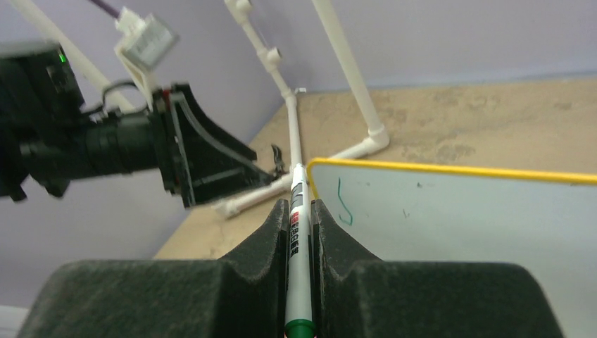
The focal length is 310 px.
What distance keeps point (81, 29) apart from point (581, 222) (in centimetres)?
82.4

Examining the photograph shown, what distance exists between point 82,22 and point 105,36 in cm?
4.4

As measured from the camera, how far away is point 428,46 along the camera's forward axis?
0.662 metres

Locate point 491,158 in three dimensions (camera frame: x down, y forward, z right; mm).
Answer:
(-23, 485, 300)

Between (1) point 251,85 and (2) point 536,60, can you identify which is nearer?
(2) point 536,60

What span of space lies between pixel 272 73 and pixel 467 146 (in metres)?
0.561

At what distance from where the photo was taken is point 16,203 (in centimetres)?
58.1

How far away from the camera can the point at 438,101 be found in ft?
2.095

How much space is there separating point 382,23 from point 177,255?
703mm

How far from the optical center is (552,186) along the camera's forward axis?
0.203m

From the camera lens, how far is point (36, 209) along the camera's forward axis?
60.2 cm

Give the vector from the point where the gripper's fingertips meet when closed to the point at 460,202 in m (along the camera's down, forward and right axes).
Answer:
(-0.002, 0.103, 0.131)

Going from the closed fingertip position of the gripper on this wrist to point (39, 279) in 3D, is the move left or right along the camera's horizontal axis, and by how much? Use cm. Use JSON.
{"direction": "left", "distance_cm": 2.7}

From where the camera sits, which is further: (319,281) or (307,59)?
(307,59)

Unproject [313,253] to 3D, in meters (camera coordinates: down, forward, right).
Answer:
(0.030, 0.114, 0.004)

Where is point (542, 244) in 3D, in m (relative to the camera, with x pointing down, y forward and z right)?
(0.054, 0.228, 0.180)

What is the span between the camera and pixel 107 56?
25.51 inches

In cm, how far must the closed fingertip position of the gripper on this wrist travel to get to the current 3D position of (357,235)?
22.2

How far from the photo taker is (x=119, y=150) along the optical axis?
27.4 centimetres

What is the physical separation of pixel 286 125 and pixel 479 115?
1.610 feet

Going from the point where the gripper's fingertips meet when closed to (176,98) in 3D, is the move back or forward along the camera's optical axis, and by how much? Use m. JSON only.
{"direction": "forward", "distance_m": 0.100}

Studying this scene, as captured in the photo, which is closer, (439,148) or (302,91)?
(439,148)

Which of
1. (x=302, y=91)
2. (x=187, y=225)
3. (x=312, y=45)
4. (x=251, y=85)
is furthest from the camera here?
(x=302, y=91)

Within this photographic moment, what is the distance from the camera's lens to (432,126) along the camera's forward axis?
59.6 cm

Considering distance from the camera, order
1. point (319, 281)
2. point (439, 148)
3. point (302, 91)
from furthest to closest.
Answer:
1. point (302, 91)
2. point (439, 148)
3. point (319, 281)

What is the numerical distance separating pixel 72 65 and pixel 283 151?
1.496 ft

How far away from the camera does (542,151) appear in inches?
17.80
